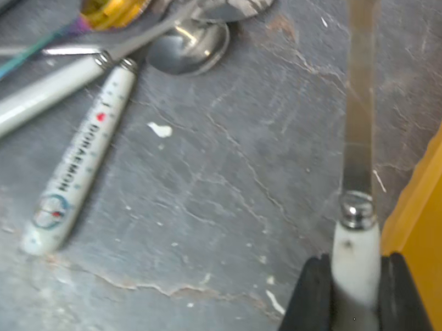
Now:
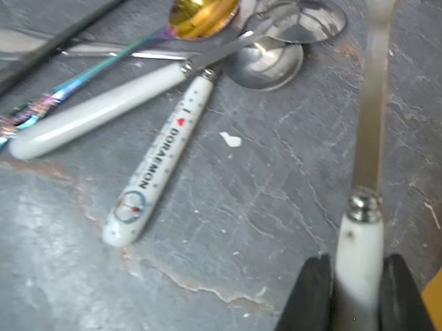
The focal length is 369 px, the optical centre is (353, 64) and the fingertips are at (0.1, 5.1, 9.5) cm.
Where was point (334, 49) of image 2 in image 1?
[265, 26]
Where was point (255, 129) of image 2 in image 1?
[186, 116]
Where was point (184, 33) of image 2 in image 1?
[97, 24]
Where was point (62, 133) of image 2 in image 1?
out of view
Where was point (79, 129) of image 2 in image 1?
out of view
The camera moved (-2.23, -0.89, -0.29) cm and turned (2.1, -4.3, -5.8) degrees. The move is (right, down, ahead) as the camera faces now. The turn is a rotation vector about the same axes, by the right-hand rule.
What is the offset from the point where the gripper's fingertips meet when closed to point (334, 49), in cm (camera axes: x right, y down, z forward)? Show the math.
Same point in image 1: (265, 26)
Lens distortion: small
Without the rotation = (265, 26) rotated by (-2.1, 4.3, 5.8) degrees = (298, 33)
Disparity in x = 298 − 334 = -36 px
Pixels from centre = 298 − 353 = -55 px
Depth = (focal length × move right − pixels from centre × move ahead) ÷ disparity = (369 × (-2.23) − (-55) × (-0.29)) ÷ (-36) = (-822.87 − 15.95) ÷ (-36) = -838.82 ÷ (-36) = 23.3 cm
Right of the camera = (x − centre x) × depth ÷ focal length = (334 − 353) × 23.3 ÷ 369 = -1.2 cm
Down from the camera = (y − centre y) × depth ÷ focal length = (49 − 64) × 23.3 ÷ 369 = -0.9 cm
From the fingertips = (right, down, depth) − fingertips = (-1.2, -0.9, 23.3) − (0.1, 5.1, 9.5) = (-1.3, -6.0, 13.8) cm
Between the fingers? no
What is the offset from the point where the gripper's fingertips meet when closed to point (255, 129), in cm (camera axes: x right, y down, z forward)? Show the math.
Same point in image 1: (186, 116)
Lens distortion: small
Without the rotation = (186, 116) rotated by (-2.1, 4.3, 5.8) degrees = (213, 113)
Disparity in x = 213 − 255 = -42 px
Pixels from centre = 213 − 353 = -140 px
Depth = (focal length × move right − pixels from centre × move ahead) ÷ disparity = (369 × (-2.23) − (-140) × (-0.29)) ÷ (-42) = (-822.87 − 40.6) ÷ (-42) = -863.47 ÷ (-42) = 20.6 cm
Right of the camera ≈ -5.5 cm
Down from the camera ≈ 3.4 cm
From the fingertips = (right, down, depth) − fingertips = (-5.5, 3.4, 20.6) − (0.1, 5.1, 9.5) = (-5.6, -1.7, 11.1) cm
Between the fingers? no
